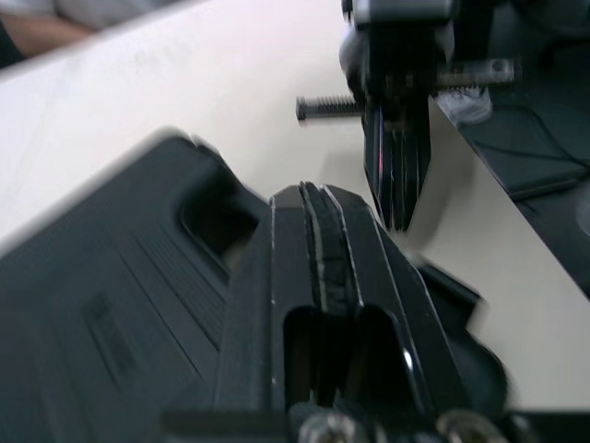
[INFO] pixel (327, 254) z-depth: 0.063 m
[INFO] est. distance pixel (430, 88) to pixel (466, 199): 0.075 m
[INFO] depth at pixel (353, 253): 0.062 m
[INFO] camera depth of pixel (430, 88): 0.184 m
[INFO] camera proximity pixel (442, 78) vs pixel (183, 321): Pixel (183, 321)
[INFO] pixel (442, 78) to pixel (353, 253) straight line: 0.158 m
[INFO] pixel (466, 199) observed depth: 0.220 m
